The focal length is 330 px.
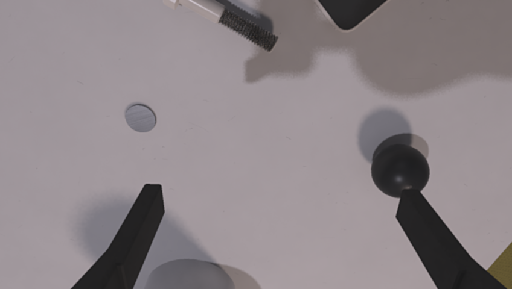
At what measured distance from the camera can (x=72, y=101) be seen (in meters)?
0.241

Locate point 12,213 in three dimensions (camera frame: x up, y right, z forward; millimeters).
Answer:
(-60, -211, 289)

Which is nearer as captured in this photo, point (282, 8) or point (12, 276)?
point (282, 8)

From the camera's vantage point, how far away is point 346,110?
244mm

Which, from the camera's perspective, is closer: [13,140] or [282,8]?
[282,8]

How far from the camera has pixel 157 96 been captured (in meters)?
0.239

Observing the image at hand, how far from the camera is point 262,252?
311mm

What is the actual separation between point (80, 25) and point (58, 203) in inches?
6.11

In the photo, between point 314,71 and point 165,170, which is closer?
point 314,71

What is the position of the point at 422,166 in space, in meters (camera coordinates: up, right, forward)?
(-0.015, 0.114, 0.227)

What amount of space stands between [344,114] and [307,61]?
49 mm

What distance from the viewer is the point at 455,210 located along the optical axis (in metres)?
0.288

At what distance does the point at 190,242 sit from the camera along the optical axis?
0.305m

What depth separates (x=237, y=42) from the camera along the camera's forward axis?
22.1 cm

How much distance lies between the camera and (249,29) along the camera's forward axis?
0.671 feet

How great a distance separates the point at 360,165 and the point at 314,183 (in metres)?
0.039

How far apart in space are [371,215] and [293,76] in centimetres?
14.4
